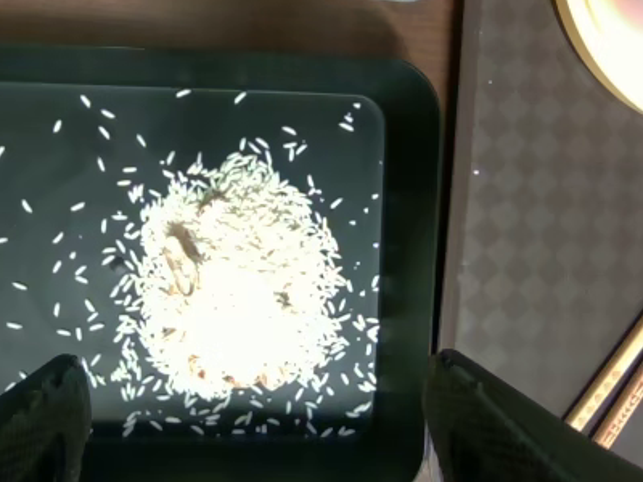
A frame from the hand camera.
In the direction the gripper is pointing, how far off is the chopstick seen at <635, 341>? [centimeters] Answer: 12.9 cm
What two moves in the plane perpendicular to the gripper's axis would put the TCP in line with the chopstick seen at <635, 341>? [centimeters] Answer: Right 19.2 cm / down 10.6 cm
